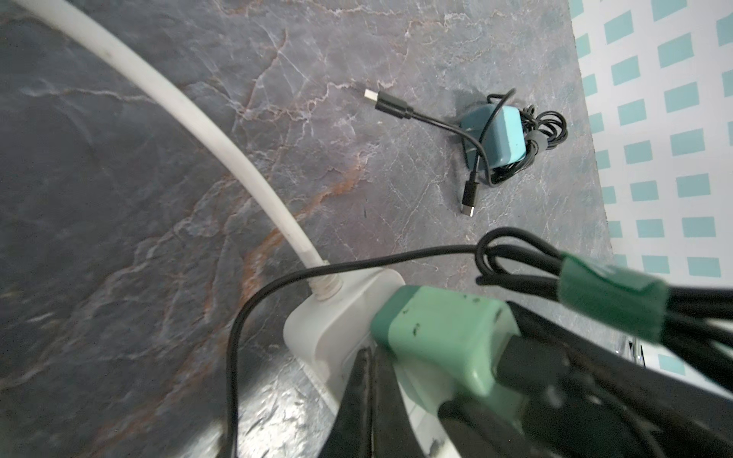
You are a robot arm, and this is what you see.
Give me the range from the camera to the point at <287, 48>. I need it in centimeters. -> 11.9 cm
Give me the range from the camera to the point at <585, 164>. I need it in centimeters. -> 36.1 cm
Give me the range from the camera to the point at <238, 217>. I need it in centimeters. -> 10.2 cm
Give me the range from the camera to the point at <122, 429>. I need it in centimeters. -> 7.9 cm
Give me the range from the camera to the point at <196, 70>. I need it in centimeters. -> 9.7 cm
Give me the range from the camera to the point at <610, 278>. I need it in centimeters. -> 6.9 cm
